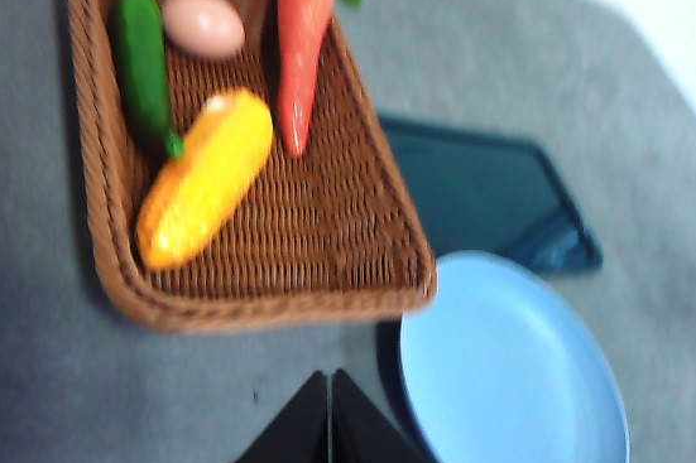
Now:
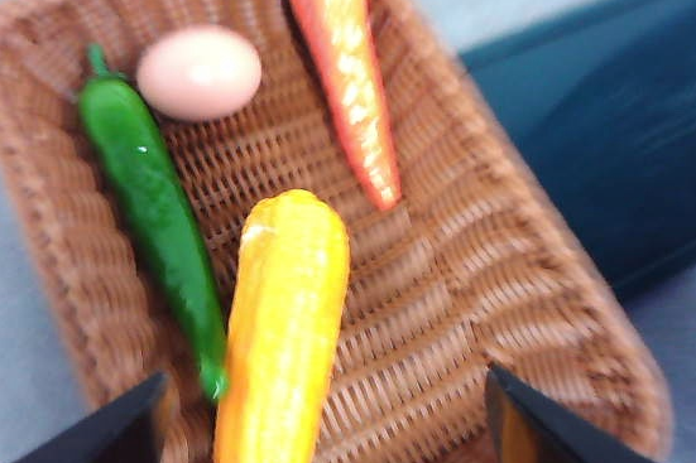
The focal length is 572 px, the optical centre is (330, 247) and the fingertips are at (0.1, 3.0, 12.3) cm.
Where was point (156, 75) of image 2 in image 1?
[178, 6]
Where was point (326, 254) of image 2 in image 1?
[259, 132]
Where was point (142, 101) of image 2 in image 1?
[160, 18]
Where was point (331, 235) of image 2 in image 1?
[265, 126]
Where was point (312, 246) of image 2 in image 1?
[253, 123]
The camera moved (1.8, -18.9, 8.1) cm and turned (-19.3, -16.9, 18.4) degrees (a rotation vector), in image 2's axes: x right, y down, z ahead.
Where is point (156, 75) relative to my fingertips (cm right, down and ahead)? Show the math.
Same point in image 1: (178, 6)
Lens distortion: small
Without the rotation = (178, 6) rotated by (19.3, 16.9, -18.4) degrees = (224, -194)
Parallax in y = -194 − 75 = -269 px
Pixels from centre = -194 − 247 = -441 px
Depth = (focal length × move down − pixels from centre × move ahead) ÷ parallax = (572 × (-18.9) − (-441) × 8.1) ÷ (-269) = (-10810.8 − (-3572.1)) ÷ (-269) = -7238.7 ÷ (-269) = 26.9 cm
Right of the camera = (x − centre x) × depth ÷ focal length = (156 − 330) × 26.9 ÷ 572 = -8.2 cm
Down from the camera = (y − centre y) × depth ÷ focal length = (75 − 247) × 26.9 ÷ 572 = -8.1 cm
Offset = (right, down, depth) − fingertips = (-8.2, -8.1, 26.9) − (0.1, 3.0, 12.3) = (-8.3, -11.1, 14.6) cm
Between the fingers? no
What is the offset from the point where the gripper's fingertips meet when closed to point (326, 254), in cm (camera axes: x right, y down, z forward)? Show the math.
Same point in image 1: (259, 132)
Lens distortion: small
Without the rotation = (259, 132) rotated by (19.3, 16.9, -18.4) degrees = (358, -84)
Parallax in y = -84 − 254 = -338 px
Pixels from centre = -84 − 247 = -331 px
Depth = (focal length × move down − pixels from centre × move ahead) ÷ parallax = (572 × (-18.9) − (-331) × 8.1) ÷ (-338) = (-10810.8 − (-2681.1)) ÷ (-338) = -8129.7 ÷ (-338) = 24.1 cm
Right of the camera = (x − centre x) × depth ÷ focal length = (326 − 330) × 24.1 ÷ 572 = -0.2 cm
Down from the camera = (y − centre y) × depth ÷ focal length = (254 − 247) × 24.1 ÷ 572 = 0.3 cm
Offset = (right, down, depth) − fingertips = (-0.2, 0.3, 24.1) − (0.1, 3.0, 12.3) = (-0.3, -2.7, 11.8) cm
Between the fingers? no
